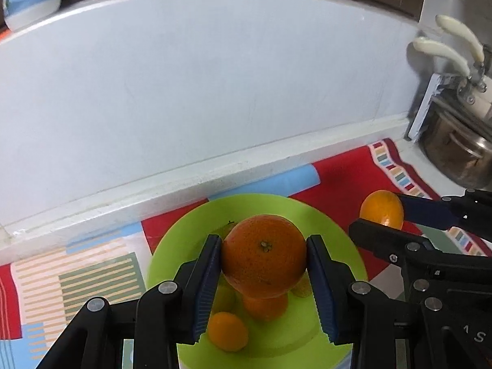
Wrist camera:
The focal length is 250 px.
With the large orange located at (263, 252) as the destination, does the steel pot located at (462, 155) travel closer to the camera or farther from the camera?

Closer.

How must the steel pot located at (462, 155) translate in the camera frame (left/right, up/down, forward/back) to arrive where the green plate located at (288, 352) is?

34.3 centimeters to the left, 19.2 centimeters down and 17.3 centimeters back.

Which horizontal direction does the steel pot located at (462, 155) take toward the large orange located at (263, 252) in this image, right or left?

Left.

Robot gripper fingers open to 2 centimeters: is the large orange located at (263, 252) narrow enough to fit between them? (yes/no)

No.

